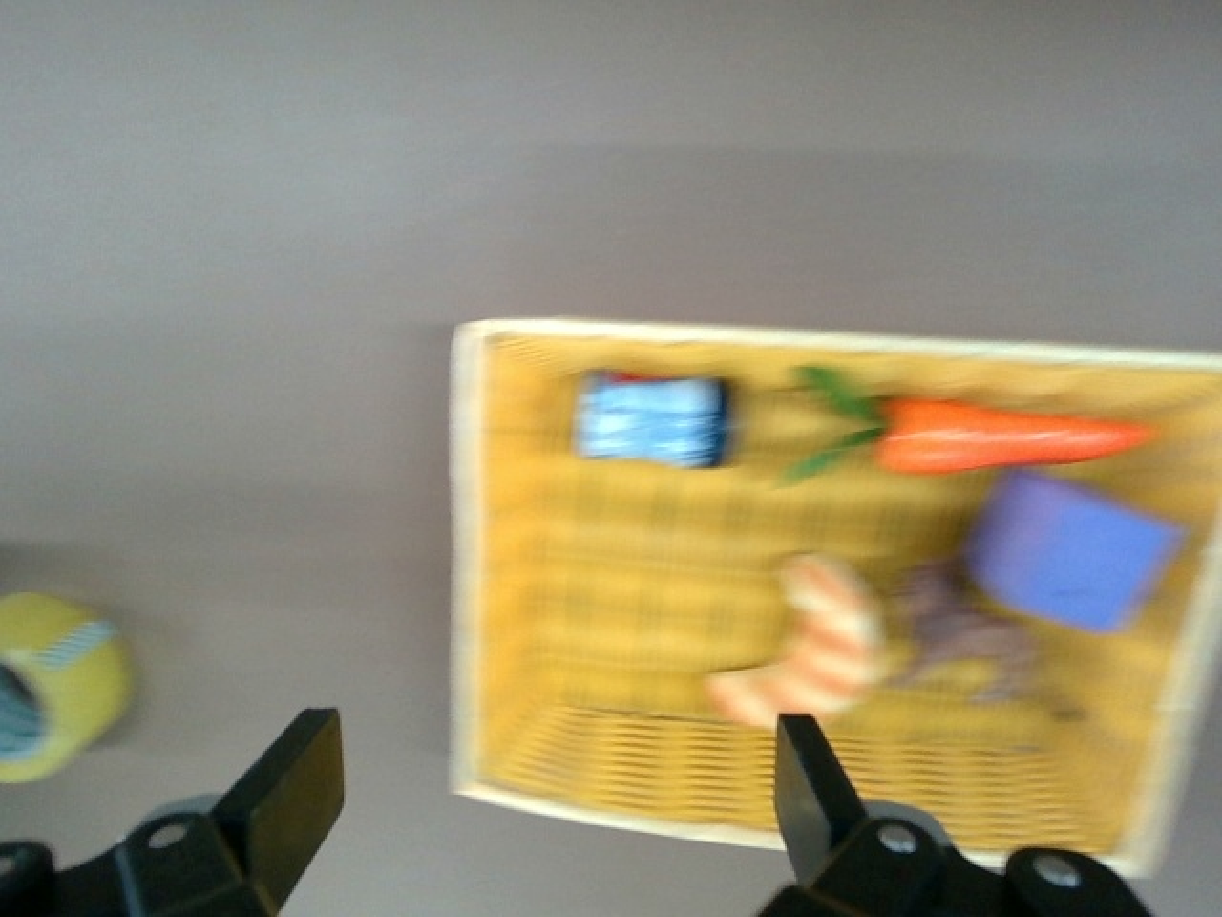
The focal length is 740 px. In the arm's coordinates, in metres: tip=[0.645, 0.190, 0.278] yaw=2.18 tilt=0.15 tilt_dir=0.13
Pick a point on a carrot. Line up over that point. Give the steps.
Carrot: pixel (993, 436)
Spot straight below the gripper: (625, 445)
Gap right in the picture ≈ 0.193 m
Gap up in the picture ≈ 0.014 m
Picture right, in the arm's axes = (cos(yaw), sin(yaw)) = (cos(2.18), sin(2.18)) = (-0.572, 0.820)
Picture up, in the arm's axes = (-sin(yaw), cos(yaw)) = (-0.820, -0.572)
Move = gap right · picture right + gap up · picture up = 0.193 · (-0.572, 0.820) + 0.014 · (-0.820, -0.572) = (-0.122, 0.150) m
Target = tip + move = (0.645, 0.190) + (-0.122, 0.150) = (0.523, 0.340) m
Distance to move = √((-0.122)² + 0.150²) = 0.193 m
Lined up to begin with (within 0.02 m)? 0.193 ≥ 0.02, so no
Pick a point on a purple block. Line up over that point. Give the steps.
Purple block: pixel (1068, 551)
Spot straight below the gripper: (625, 445)
Gap right in the picture ≈ 0.224 m
Gap up in the picture ≈ -0.038 m
Picture right, in the arm's axes = (cos(yaw), sin(yaw)) = (cos(2.18), sin(2.18)) = (-0.572, 0.820)
Picture up, in the arm's axes = (-sin(yaw), cos(yaw)) = (-0.820, -0.572)
Move = gap right · picture right + gap up · picture up = 0.224 · (-0.572, 0.820) + (-0.038) · (-0.820, -0.572) = (-0.097, 0.205) m
Target = tip + move = (0.645, 0.190) + (-0.097, 0.205) = (0.548, 0.395) m
Distance to move = √((-0.097)² + 0.205²) = 0.227 m
Lined up to begin with (within 0.02 m)? 0.227 ≥ 0.02, so no
